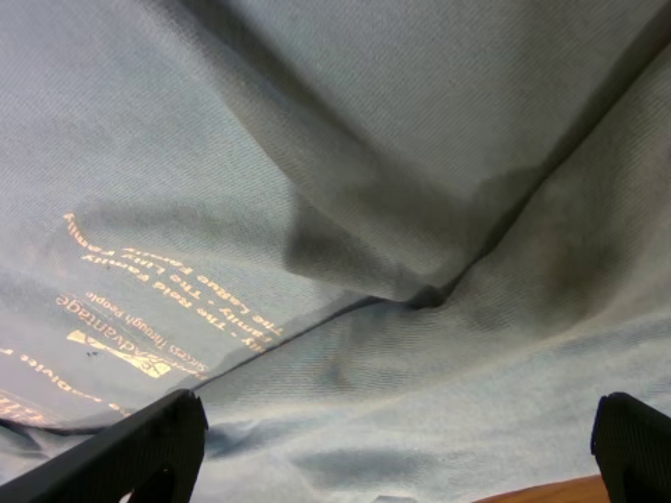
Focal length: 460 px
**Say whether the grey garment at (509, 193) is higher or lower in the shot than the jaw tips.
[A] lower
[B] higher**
[B]

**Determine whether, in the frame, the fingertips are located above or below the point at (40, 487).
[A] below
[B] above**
[B]

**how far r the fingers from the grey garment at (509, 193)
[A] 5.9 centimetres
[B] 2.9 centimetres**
[A]

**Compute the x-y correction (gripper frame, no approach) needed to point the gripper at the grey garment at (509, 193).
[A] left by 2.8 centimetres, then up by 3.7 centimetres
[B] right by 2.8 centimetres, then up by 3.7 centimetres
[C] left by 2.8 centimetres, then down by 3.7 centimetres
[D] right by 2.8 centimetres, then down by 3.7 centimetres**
[B]

